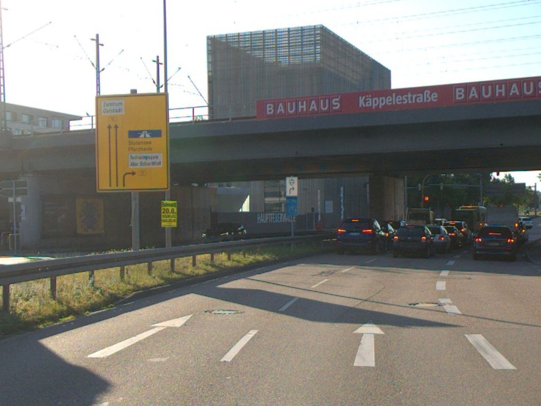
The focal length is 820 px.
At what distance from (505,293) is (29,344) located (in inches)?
479

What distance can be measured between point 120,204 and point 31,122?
44.1 ft

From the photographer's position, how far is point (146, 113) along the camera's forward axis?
2675 centimetres

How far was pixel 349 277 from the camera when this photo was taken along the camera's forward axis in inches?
948

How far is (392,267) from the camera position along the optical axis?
28774mm

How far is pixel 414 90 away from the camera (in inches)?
1597

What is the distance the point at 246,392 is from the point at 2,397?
2.19m

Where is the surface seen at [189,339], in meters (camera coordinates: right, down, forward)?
(-1.11, 1.78, 11.25)

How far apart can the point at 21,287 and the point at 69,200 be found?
43091 mm

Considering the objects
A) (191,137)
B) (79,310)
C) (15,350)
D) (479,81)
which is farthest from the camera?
(191,137)

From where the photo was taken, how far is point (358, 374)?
875 cm

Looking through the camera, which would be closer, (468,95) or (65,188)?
(468,95)

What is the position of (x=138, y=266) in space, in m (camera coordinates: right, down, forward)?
(-3.26, 1.49, 20.41)

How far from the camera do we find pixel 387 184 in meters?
64.4

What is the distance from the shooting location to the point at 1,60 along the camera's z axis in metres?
53.1

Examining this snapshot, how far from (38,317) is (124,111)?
48.1ft

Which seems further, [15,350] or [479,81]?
[479,81]

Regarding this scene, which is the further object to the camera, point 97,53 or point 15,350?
point 97,53

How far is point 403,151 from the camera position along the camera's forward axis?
43.9 meters

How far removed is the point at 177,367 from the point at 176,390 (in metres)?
1.22

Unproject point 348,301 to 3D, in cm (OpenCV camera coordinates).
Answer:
(165, 198, 1729)

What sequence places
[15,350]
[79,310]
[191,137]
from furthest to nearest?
[191,137], [79,310], [15,350]

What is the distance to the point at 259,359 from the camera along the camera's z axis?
379 inches
